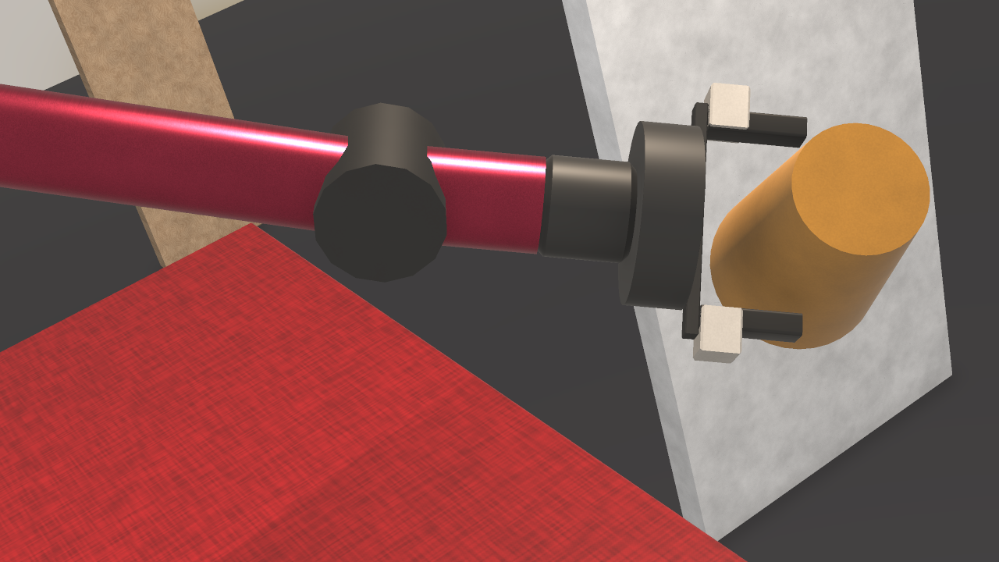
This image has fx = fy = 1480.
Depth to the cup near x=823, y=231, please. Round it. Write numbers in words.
Sixty centimetres
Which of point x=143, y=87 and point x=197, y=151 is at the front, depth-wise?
Point x=197, y=151
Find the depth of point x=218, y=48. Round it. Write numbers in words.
Four hundred seventy-seven centimetres
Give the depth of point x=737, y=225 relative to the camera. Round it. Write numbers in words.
Sixty-seven centimetres
